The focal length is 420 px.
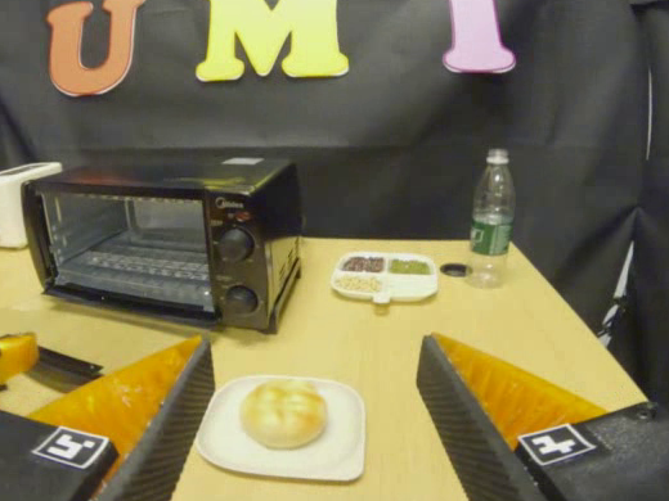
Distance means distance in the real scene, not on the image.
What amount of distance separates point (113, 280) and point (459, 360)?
49.9cm

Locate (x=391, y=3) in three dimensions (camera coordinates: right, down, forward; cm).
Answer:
(13.5, -59.7, 73.9)

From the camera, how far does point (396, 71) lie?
2.613ft

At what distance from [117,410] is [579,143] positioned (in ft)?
3.24

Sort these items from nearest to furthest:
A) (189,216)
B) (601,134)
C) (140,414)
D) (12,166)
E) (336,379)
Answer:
(140,414) → (336,379) → (189,216) → (601,134) → (12,166)

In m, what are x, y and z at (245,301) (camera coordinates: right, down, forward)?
(-0.098, 0.066, 0.452)

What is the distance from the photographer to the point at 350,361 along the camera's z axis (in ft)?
1.48

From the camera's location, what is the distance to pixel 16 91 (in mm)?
804

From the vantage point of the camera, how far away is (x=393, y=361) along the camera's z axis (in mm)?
446

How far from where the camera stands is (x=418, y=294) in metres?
0.57

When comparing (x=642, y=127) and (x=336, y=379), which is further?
(x=642, y=127)

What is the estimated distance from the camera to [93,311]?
50.6 centimetres

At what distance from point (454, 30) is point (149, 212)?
0.75 meters

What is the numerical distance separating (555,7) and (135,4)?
1.01 meters

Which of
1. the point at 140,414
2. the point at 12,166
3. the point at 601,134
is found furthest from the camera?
the point at 12,166

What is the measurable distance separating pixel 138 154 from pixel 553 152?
981 millimetres

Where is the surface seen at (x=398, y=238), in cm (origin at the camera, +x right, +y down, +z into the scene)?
(14.6, -2.9, 94.3)

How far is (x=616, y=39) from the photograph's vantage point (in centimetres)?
67.6

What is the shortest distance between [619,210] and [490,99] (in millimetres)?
455

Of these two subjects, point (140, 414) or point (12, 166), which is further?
point (12, 166)

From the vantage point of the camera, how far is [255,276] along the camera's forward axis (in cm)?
44.8

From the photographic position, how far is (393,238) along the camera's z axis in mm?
945

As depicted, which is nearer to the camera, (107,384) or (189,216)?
(107,384)
